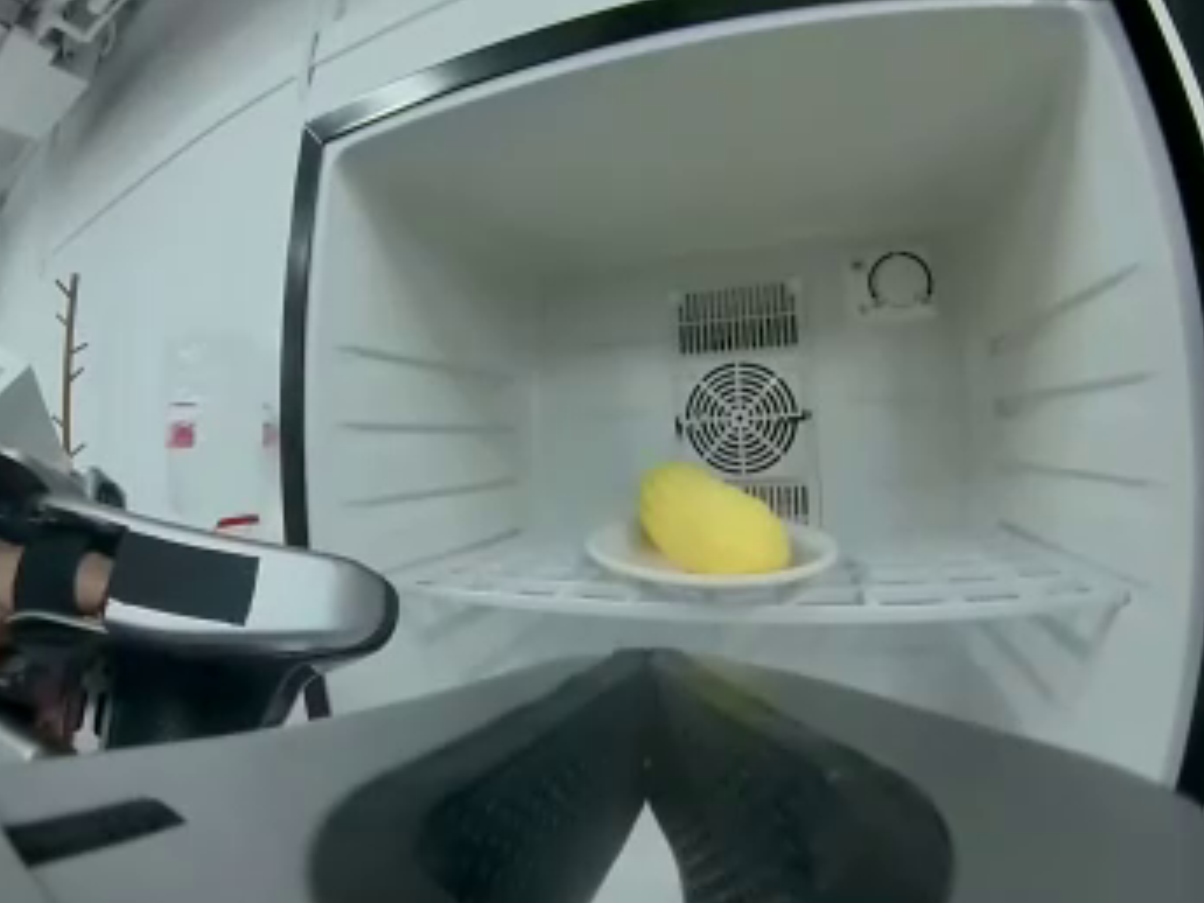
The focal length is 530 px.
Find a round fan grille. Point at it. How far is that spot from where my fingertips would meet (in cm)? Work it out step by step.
Where the fingertips would meet: at (622, 634), depth ≈ 10.7 cm
Round fan grille: at (743, 414), depth ≈ 37.1 cm
Forward = object depth - fingertip depth = 37.1 - 10.7 = 26.4 cm
Right of the fingertips ≈ 7.0 cm
Down from the fingertips ≈ -3.2 cm
Straight-line distance = sqrt(forward^2 + right^2 + down^2) = sqrt(26.4^2 + 7.0^2 + (-3.2)^2) = 27.5 cm
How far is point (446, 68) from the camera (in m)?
0.221
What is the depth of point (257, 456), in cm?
99.6
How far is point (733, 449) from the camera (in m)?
0.372
